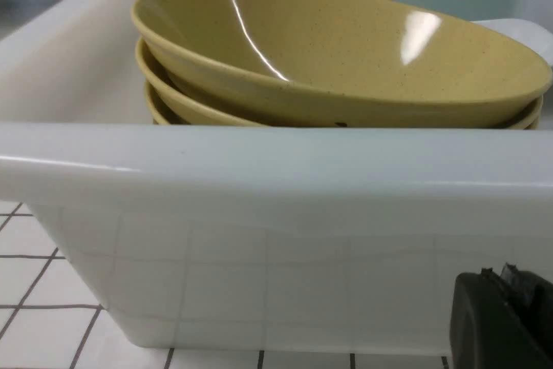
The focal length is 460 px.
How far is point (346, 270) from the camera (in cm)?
18.7
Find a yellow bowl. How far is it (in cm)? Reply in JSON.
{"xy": [325, 63], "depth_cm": 33.4}
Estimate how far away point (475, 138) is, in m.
0.145
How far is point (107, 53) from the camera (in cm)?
23.9
